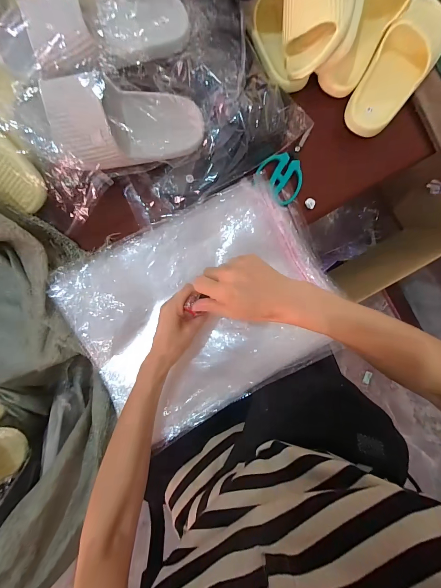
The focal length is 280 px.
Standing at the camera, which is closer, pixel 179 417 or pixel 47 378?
pixel 179 417

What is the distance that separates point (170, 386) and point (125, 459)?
120mm

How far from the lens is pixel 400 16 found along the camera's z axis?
465mm

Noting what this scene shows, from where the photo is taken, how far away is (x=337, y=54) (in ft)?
1.461

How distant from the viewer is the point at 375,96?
1.642 ft

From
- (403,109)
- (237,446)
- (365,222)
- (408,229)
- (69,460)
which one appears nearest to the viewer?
(237,446)

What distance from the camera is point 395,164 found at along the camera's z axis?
53.0cm

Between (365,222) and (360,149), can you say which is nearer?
(360,149)

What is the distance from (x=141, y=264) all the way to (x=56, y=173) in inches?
6.77

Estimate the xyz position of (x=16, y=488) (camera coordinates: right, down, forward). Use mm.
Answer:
(-327, 311, 442)

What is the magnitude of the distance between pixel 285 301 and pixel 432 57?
570 mm

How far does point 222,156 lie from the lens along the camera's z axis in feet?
1.457

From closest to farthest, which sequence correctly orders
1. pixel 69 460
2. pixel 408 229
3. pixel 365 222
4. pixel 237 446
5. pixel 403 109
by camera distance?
pixel 237 446 < pixel 69 460 < pixel 403 109 < pixel 408 229 < pixel 365 222

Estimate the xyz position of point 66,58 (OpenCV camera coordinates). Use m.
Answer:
(-0.198, -0.303, 0.356)

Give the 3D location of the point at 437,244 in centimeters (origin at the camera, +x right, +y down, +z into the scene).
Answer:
(50.9, -11.6, 64.7)

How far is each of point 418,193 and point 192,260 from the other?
63.6 centimetres

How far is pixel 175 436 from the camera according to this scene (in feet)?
1.345

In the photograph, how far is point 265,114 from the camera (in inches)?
18.03

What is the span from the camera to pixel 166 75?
0.411 meters

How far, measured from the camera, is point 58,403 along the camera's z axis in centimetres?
51.4

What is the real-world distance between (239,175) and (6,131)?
0.341 metres

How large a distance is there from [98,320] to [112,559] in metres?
0.301

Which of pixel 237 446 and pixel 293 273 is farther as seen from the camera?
pixel 293 273
